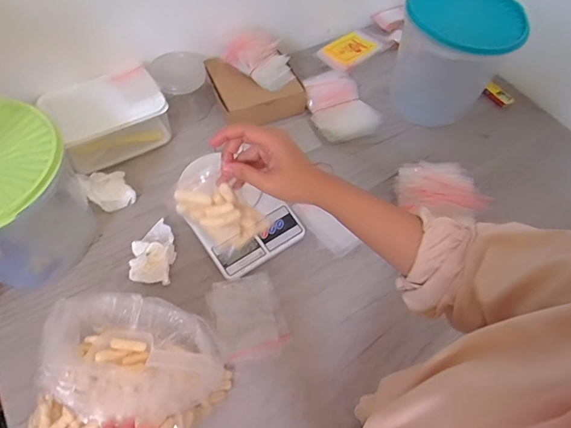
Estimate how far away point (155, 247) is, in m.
0.59
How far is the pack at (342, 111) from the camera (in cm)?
76.9
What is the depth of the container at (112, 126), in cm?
67.1
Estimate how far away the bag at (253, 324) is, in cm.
55.8
